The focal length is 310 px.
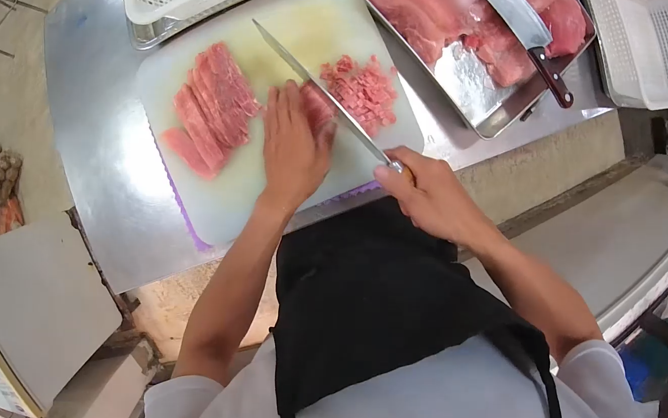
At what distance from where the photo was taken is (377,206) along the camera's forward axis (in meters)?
0.478

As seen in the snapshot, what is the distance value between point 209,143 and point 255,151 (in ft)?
0.233

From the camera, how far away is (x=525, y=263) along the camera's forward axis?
0.948ft

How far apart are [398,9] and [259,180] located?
34.1 cm

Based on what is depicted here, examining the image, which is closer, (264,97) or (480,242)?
(480,242)

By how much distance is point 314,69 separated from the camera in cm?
43.5

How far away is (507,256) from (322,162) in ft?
0.837

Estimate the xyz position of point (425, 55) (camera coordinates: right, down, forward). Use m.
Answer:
(0.139, -0.234, 0.417)

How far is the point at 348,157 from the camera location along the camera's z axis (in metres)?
0.476

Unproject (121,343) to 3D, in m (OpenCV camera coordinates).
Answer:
(-1.168, 0.738, 1.286)

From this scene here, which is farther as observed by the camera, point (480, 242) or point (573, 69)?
point (573, 69)

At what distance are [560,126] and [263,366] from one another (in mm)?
636

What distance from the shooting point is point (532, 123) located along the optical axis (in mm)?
485

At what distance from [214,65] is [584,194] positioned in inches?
64.34

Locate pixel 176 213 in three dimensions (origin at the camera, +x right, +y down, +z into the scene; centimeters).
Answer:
(-27.6, 1.0, 49.4)

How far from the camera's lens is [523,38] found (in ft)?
1.262

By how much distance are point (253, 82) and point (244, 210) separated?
0.675 ft

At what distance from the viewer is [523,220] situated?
1.280 meters

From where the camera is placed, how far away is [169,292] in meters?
1.450

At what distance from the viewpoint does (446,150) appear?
1.611ft
